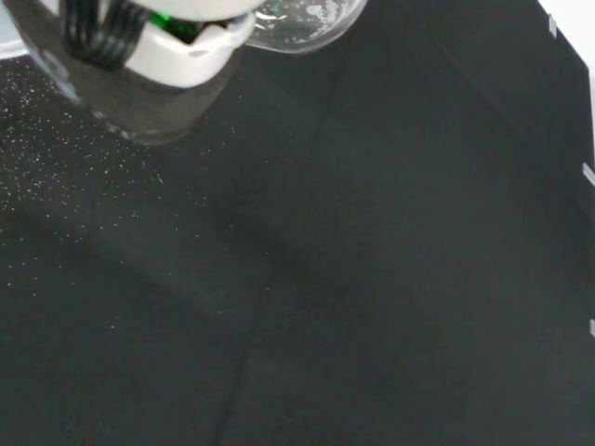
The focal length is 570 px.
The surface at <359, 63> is 0.0 centimeters above the table.
